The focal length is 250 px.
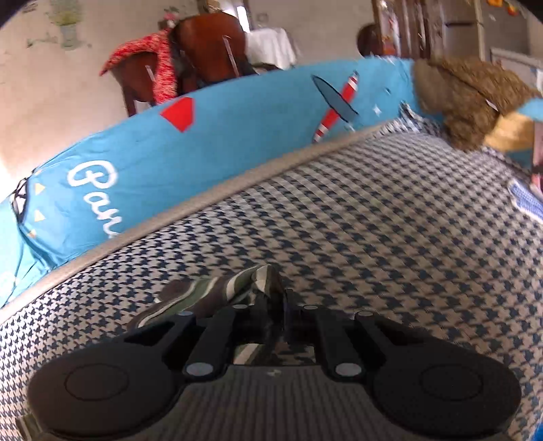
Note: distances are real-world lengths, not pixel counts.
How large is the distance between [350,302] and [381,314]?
0.104 ft

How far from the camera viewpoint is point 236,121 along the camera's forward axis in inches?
15.64

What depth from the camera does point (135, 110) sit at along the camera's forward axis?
1141 mm

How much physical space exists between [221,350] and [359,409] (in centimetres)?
4.0

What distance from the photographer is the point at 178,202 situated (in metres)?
0.392

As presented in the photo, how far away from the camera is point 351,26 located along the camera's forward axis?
91.83 inches

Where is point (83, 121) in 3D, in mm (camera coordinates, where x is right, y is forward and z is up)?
(-978, 933, 585)

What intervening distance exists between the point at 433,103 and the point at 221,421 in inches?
24.90

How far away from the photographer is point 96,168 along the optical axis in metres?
0.322

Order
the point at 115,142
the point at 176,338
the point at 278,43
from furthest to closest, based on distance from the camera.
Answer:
the point at 278,43, the point at 115,142, the point at 176,338

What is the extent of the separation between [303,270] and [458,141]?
42.3cm

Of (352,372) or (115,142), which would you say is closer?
(352,372)

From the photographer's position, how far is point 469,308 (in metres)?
0.179

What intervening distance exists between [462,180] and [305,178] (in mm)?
262

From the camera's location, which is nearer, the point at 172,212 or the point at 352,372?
the point at 352,372

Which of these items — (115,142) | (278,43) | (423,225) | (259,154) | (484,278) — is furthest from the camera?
(278,43)

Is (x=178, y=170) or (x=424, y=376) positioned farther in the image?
(x=178, y=170)

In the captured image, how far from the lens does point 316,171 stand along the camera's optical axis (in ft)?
1.325

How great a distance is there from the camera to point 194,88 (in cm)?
96.8

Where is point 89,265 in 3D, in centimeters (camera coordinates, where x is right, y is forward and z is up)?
(-29.6, 32.7, -4.8)

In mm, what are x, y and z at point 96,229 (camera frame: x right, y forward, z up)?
(-293, 346, 9)

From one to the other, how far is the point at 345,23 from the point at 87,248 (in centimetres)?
362.4

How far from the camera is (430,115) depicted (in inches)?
18.39
